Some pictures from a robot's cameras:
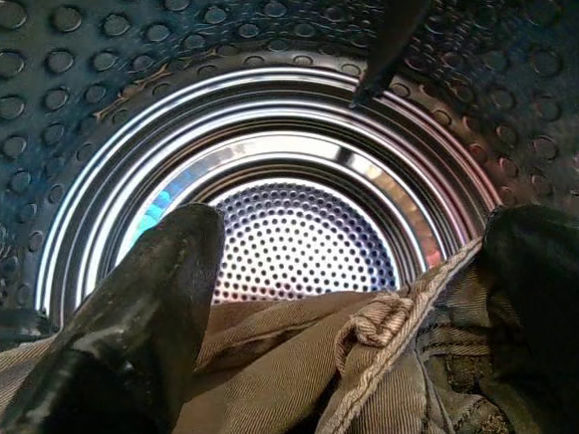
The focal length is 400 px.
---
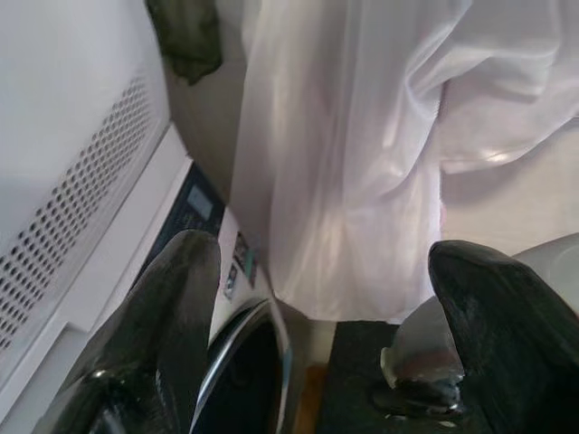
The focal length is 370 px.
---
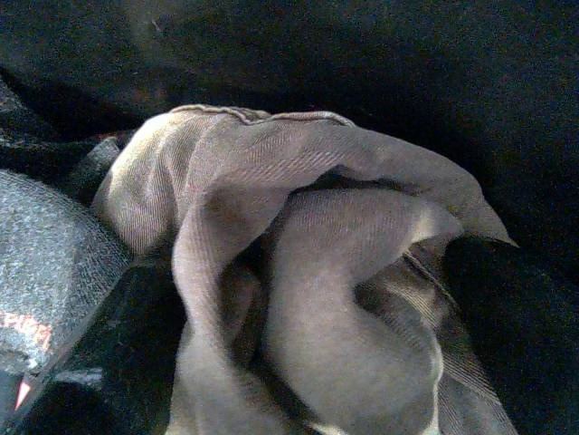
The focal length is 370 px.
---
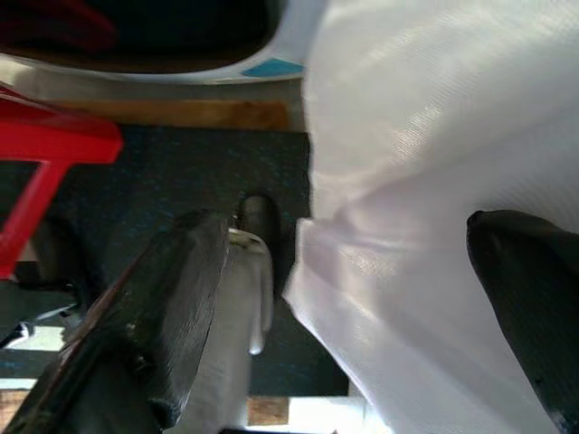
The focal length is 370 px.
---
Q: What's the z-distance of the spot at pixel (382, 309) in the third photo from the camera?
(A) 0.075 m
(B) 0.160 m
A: A
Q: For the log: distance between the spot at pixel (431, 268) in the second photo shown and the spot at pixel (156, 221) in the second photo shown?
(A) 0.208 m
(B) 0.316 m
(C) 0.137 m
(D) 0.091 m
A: B
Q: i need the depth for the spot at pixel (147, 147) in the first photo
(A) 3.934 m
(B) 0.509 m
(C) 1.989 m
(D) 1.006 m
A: B
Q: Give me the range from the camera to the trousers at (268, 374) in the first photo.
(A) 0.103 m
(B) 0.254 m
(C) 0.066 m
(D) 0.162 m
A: A
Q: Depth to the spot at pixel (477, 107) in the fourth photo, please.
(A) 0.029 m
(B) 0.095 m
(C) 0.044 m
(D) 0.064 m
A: B
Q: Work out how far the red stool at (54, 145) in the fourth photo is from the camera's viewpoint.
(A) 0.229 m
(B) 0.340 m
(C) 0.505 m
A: C
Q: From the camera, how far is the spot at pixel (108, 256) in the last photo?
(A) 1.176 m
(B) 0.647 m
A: B
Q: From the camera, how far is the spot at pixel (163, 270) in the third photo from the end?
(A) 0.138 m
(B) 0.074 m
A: B
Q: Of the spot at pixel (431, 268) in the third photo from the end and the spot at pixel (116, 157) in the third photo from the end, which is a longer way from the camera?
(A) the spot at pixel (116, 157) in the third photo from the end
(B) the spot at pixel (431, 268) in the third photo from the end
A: A
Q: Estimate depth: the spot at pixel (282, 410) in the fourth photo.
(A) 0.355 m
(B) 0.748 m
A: B
